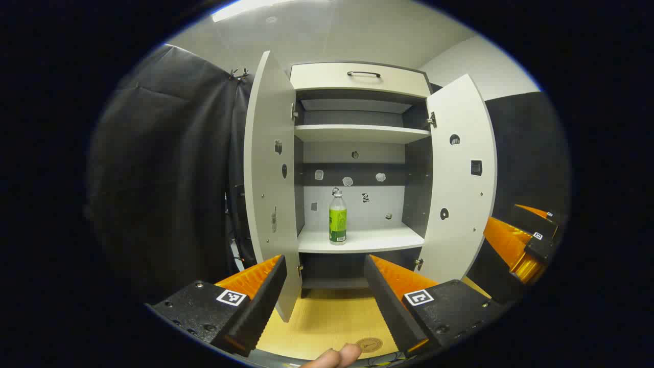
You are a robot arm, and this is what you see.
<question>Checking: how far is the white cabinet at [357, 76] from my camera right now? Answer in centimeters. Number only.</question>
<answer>41.4</answer>
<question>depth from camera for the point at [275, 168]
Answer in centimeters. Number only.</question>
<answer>33.0</answer>
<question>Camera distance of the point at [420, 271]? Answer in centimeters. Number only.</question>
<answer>44.7</answer>
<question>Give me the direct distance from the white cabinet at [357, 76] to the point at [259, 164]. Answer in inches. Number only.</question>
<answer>17.9</answer>
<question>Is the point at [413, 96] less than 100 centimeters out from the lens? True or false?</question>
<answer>True.</answer>
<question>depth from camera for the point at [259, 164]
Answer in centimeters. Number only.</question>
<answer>25.3</answer>
